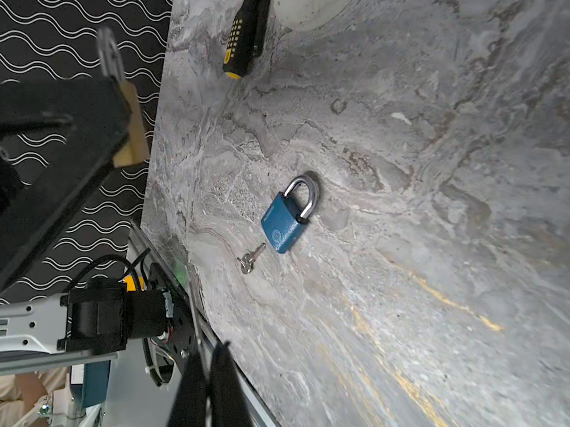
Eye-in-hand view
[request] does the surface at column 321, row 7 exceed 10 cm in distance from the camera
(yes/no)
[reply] Yes
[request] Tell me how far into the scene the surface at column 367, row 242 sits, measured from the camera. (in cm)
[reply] Maybe 22.5 cm.
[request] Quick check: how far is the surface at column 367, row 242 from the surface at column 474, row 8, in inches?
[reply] It comes to 5.2 in.
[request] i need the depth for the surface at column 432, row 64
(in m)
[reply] The depth is 0.198 m.
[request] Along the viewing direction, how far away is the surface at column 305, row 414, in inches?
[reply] It's roughly 10.1 in from the lens.
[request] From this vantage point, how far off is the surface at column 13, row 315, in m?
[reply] Estimated at 0.299 m.
